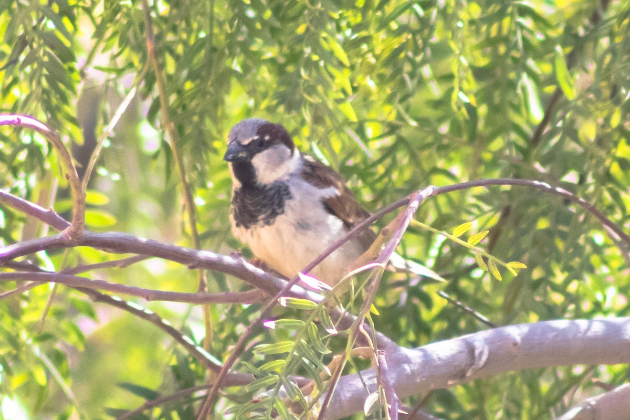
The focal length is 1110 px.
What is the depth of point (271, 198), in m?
0.679
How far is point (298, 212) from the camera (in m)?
0.676
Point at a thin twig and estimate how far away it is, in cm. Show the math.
Position in the image: (111, 127)
Edges: (81, 185), (147, 63)
Size in pixels = sqrt((147 - 81)**2 + (185 - 63)**2) = 139 px
Physical size ~ 6.4 cm
Distance = focal length * physical size / size in pixels = 1110 * 6.4 / 139 = 51.1 cm
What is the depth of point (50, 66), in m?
0.523
